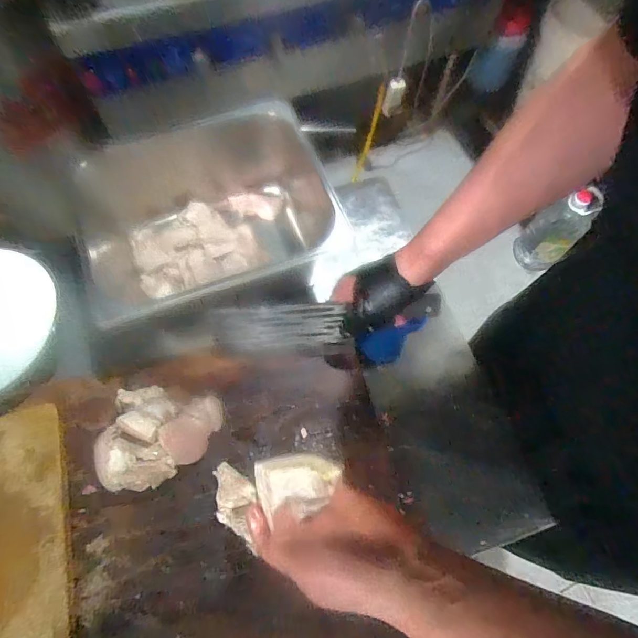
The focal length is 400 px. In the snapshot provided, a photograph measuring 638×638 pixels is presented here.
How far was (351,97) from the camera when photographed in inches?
61.94

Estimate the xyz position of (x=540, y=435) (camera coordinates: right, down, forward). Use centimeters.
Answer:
(28.5, 15.0, 52.0)

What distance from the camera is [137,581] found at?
45.0cm

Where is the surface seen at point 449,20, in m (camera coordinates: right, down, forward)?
(0.469, -1.076, 1.456)

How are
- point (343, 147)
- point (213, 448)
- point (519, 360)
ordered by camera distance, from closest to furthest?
1. point (213, 448)
2. point (519, 360)
3. point (343, 147)

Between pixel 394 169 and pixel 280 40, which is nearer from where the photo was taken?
pixel 280 40

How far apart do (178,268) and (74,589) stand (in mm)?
407

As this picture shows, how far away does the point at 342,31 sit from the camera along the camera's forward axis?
1.288 metres

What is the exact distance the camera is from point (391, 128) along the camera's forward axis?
1.816 m

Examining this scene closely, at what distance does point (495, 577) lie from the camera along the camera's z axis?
0.928 feet

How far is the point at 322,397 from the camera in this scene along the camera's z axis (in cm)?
54.8

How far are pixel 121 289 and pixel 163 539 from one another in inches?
14.39

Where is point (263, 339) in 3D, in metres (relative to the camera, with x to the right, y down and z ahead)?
(-0.074, 0.028, 0.544)

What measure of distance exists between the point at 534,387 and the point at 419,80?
1.568m

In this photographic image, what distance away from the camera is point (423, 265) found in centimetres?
43.7

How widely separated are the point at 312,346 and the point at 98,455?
0.920ft

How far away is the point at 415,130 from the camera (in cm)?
195.5

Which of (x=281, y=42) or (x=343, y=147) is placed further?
(x=343, y=147)

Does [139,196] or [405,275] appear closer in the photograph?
[405,275]

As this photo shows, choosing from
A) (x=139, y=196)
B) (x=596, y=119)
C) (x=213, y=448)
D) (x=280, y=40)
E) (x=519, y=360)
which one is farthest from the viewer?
(x=280, y=40)

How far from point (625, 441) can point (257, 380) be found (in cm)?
45.3

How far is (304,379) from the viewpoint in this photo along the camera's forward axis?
1.816 ft

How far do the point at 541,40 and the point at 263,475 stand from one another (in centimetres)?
221.3
